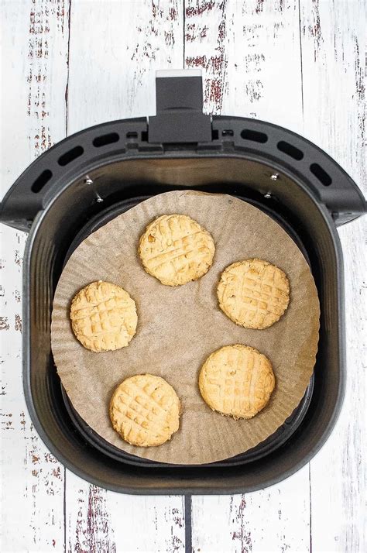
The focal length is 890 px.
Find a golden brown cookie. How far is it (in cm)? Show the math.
Location: (176, 249)
Endpoints: (139, 242), (212, 257)
Span in the image = sqrt((212 - 139)**2 + (257 - 242)**2) = 75 px
Actual span ~ 5.6 cm
Depth = focal length * actual span / span in the image = 890 * 5.6 / 75 = 66.5 cm
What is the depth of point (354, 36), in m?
0.727
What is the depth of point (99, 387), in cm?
66.9
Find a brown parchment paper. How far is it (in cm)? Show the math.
Location: (188, 325)
Endpoints: (67, 390), (304, 262)
Span in the image = sqrt((304 - 67)**2 + (390 - 262)**2) = 269 px
Actual span ~ 20.4 cm
Depth = focal length * actual span / span in the image = 890 * 20.4 / 269 = 67.5 cm
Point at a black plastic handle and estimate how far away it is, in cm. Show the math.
Location: (180, 109)
Endpoints: (179, 70), (180, 143)
Span in the image = sqrt((180 - 179)**2 + (143 - 70)**2) = 73 px
Actual span ~ 4.8 cm
Depth = focal length * actual span / span in the image = 890 * 4.8 / 73 = 58.5 cm
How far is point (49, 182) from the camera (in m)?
0.596
